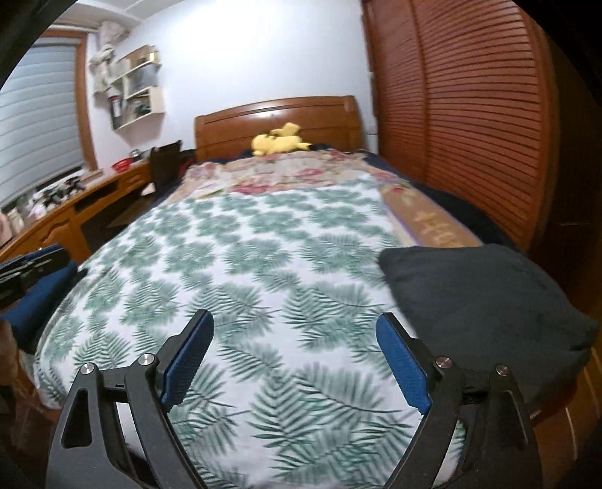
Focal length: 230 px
Give me the direct distance from the surface at x=389, y=144 to the surface at x=131, y=167. Measure in metres. -> 2.138 metres
Would the surface at x=395, y=286 be farther from the viewpoint than the surface at x=389, y=144? -> No
The surface at x=284, y=386 and the surface at x=362, y=302: which one is nearer to the camera? -> The surface at x=284, y=386
What distance separates the surface at x=253, y=301 from the camera, in metres? -> 0.437 metres
what depth is the surface at x=131, y=167 at
Measure in metres. -> 1.608 metres
Report the depth value at the surface at x=210, y=274. Measure in metres. -> 0.531 metres
Can you measure the surface at x=395, y=286 to the surface at x=284, y=386, in metres? -> 0.238 metres
Estimate the distance that separates the surface at x=253, y=301 and the surface at x=210, y=274. Measure in metres. -> 0.160 metres
